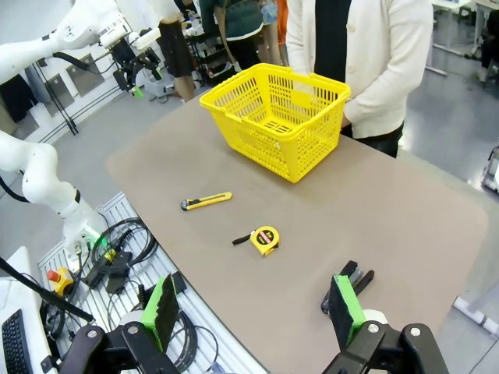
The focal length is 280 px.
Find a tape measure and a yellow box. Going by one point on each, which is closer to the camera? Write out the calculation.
Tape measure: pixel (263, 238), depth ≈ 61.7 cm
Yellow box: pixel (279, 116), depth ≈ 90.7 cm
Comparison: 61.7 < 90.7
Closer: tape measure
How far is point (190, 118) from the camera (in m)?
1.08
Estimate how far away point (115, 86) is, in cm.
381.0
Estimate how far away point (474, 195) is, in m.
1.50
